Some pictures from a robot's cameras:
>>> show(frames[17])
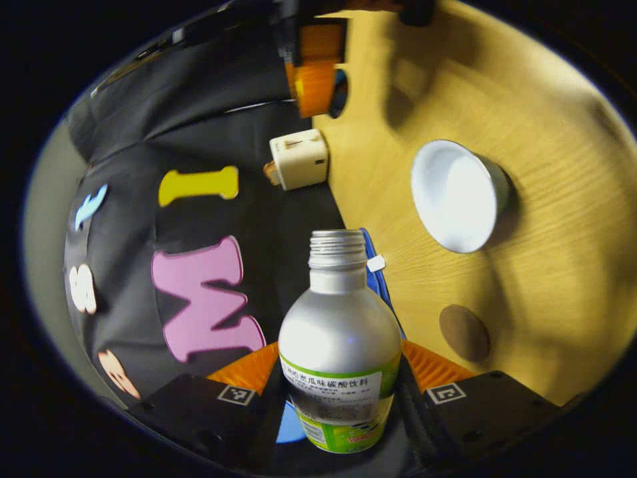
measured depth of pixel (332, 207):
69.9 centimeters
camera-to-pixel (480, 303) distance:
16.5 centimeters
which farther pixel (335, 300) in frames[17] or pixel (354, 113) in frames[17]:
Pixel (354, 113) in frames[17]
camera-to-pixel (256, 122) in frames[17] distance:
72.5 centimeters
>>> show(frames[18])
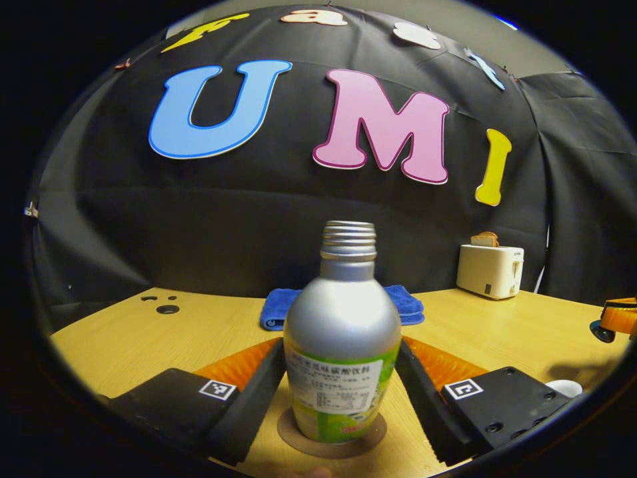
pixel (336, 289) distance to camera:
10.2 centimeters
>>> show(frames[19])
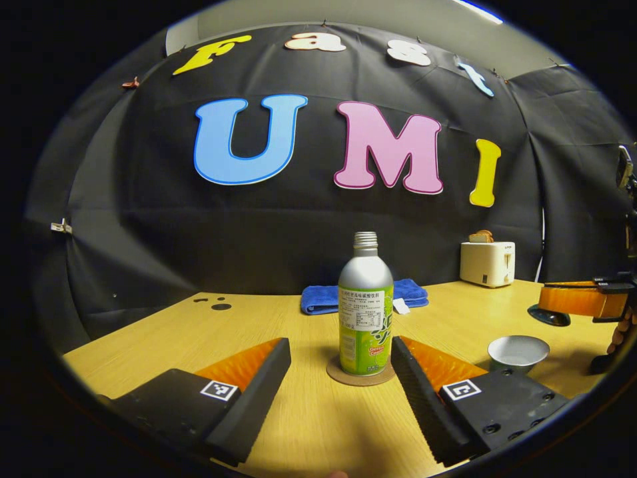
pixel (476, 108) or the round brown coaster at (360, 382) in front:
The round brown coaster at (360, 382)
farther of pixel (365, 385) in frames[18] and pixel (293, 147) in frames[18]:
Pixel (293, 147) in frames[18]
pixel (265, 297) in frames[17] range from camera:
53.4 centimeters
